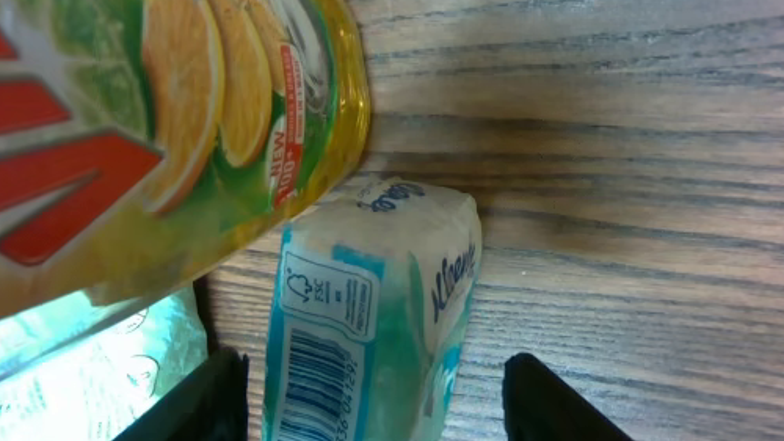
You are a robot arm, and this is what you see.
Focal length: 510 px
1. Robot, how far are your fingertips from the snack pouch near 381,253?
31 millimeters.
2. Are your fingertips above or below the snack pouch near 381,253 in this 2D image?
Below.
